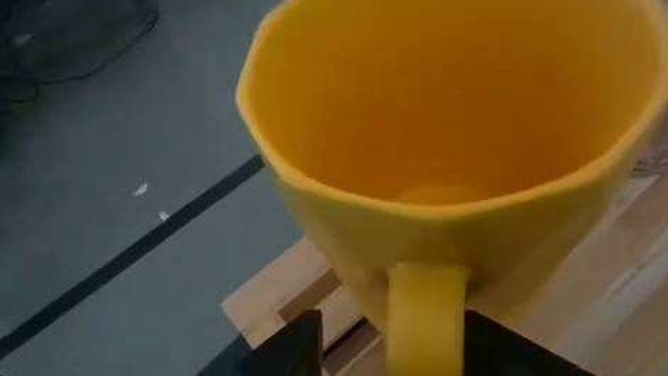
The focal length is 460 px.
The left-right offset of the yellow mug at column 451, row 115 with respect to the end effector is 0.02 metres to the right.
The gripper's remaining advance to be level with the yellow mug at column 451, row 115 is 0.05 metres.
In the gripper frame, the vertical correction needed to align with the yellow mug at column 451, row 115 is 0.05 metres up.
